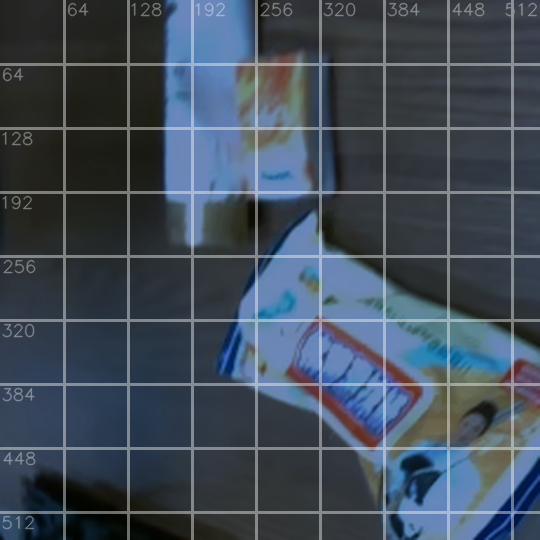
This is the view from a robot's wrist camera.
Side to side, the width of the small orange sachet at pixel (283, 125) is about 55 mm.
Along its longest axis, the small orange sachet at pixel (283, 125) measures 78 mm.
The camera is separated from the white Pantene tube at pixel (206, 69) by 418 mm.
